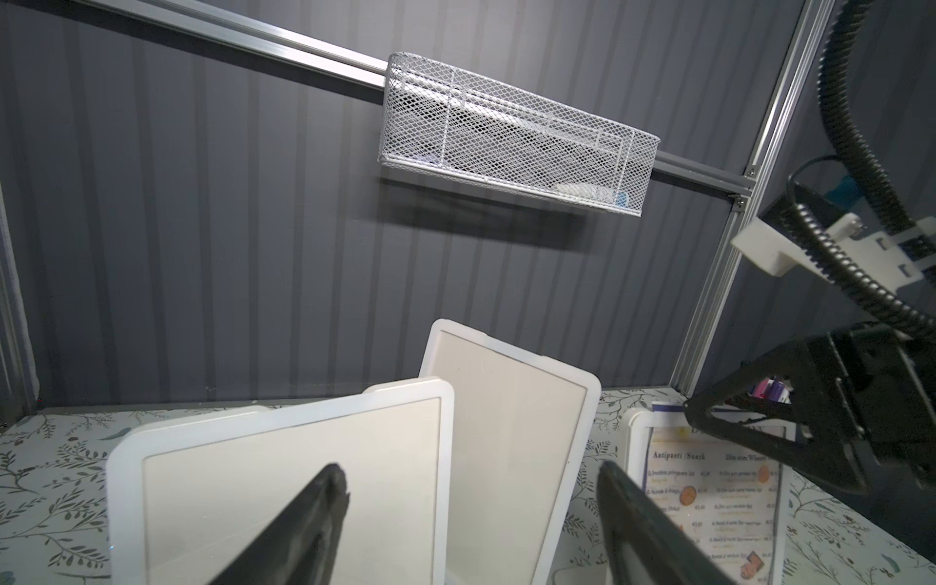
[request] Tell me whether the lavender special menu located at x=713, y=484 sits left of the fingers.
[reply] No
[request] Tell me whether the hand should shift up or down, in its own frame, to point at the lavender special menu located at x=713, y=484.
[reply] Down
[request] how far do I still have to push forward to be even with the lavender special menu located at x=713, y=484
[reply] About 9.9 cm
